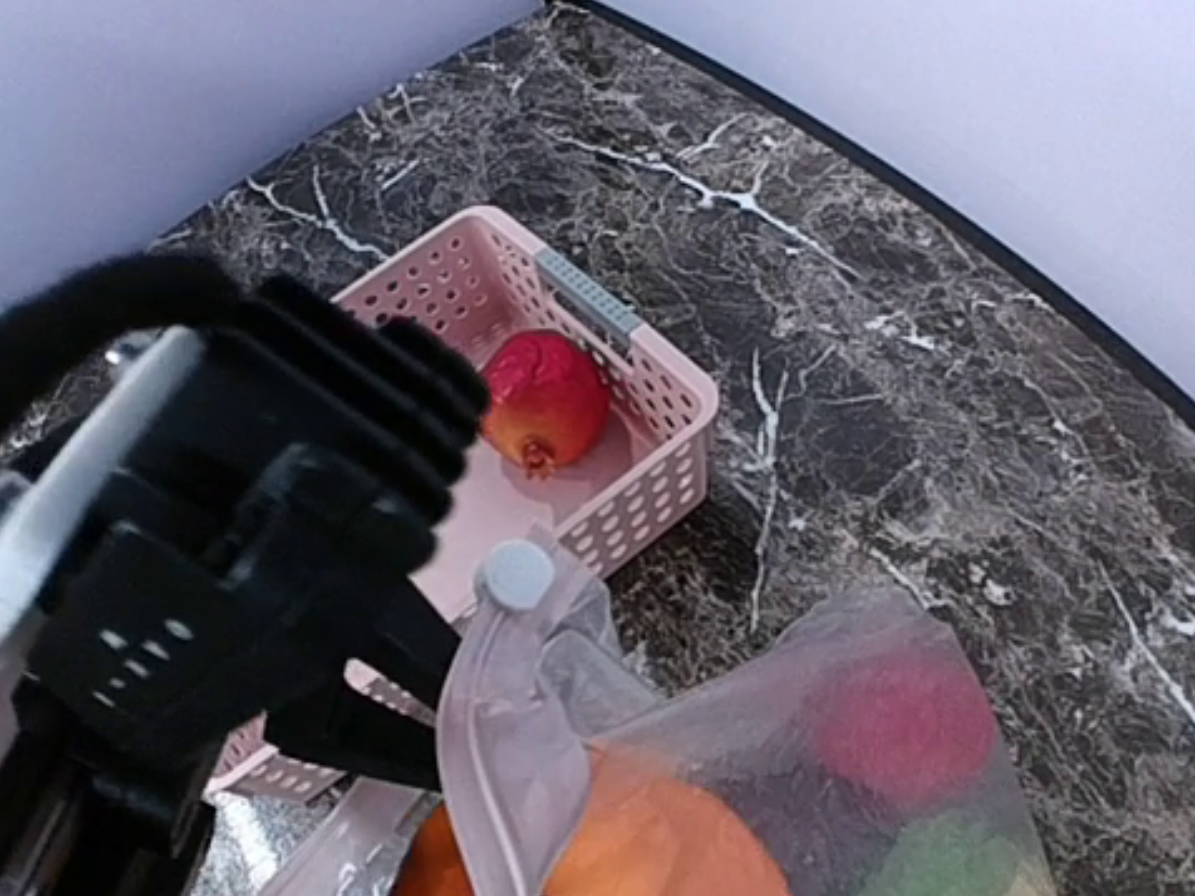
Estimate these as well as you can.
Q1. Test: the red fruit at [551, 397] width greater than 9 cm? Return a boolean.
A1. false

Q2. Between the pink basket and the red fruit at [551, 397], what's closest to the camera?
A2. red fruit

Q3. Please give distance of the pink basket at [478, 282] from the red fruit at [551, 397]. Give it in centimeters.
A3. 12.4

